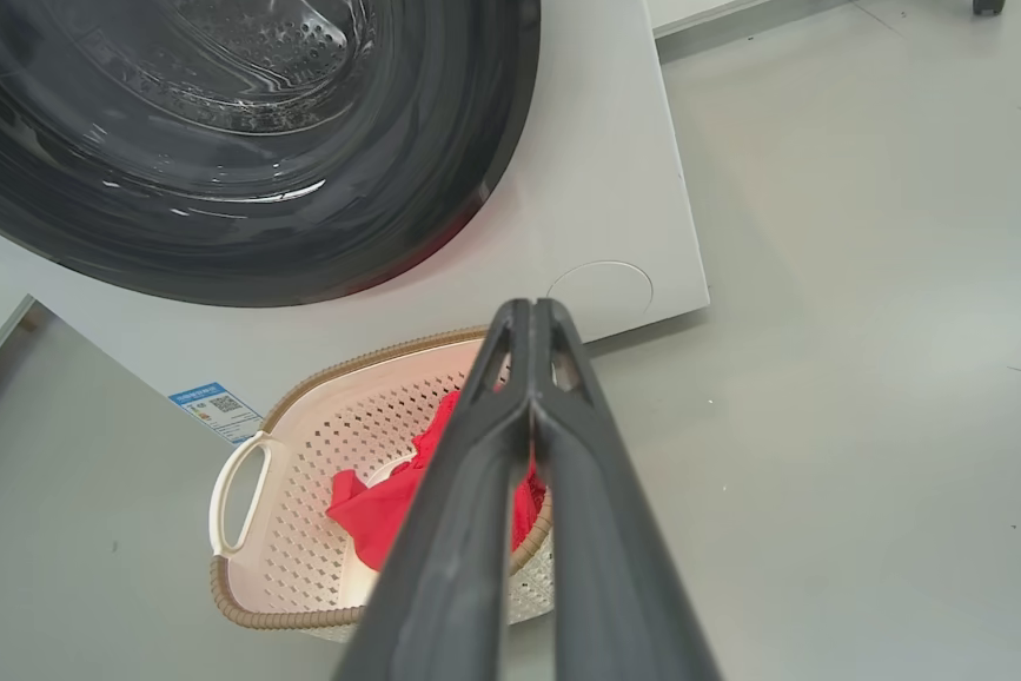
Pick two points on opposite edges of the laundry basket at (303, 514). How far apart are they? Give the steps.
Physical size ≈ 23.8 cm
Edges: (253, 627), (375, 352)
Size in pixels = √((375 − 253)² + (627 − 352)²) = 301 px
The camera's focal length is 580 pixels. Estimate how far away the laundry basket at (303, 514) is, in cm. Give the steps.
Distance = focal length × physical size / size in pixels = 580 × 23.8 / 301 = 45.9 cm
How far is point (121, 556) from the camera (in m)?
0.736
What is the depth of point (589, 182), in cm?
51.2
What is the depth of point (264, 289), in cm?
50.4
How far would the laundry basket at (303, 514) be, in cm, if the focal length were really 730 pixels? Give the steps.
Distance = focal length × physical size / size in pixels = 730 × 23.8 / 301 = 57.7 cm
